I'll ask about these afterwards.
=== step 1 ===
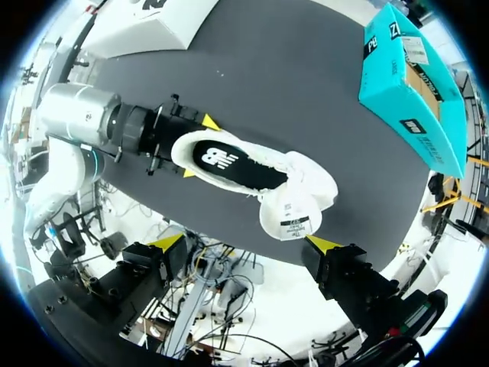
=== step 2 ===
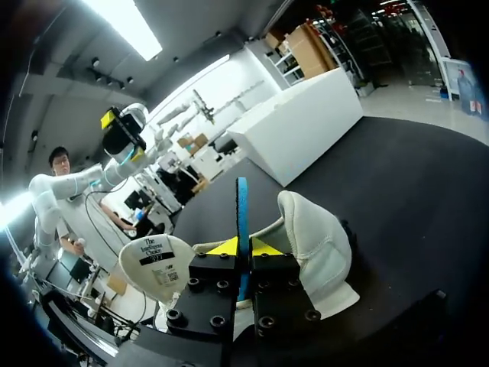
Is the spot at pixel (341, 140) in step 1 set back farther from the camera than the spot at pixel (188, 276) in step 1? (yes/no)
no
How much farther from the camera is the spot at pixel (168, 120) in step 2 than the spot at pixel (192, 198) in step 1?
985 millimetres
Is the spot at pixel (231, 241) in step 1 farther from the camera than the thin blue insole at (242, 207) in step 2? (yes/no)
yes
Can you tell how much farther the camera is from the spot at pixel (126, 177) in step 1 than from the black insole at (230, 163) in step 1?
73 millimetres
